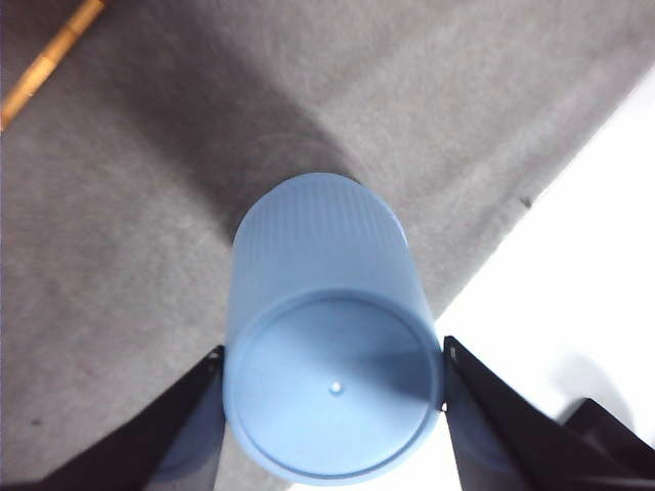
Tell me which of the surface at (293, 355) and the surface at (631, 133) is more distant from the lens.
Of the surface at (293, 355) and the surface at (631, 133), the more distant from the viewpoint is the surface at (631, 133).
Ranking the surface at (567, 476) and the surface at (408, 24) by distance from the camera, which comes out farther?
Checking the surface at (567, 476) against the surface at (408, 24), the farther from the camera turns out to be the surface at (408, 24).
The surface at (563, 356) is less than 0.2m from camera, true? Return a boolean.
False
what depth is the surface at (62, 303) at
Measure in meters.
The distance between the lens and the surface at (62, 303) is 0.259m.
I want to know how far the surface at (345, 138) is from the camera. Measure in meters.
The camera is separated from the surface at (345, 138) by 0.265m.
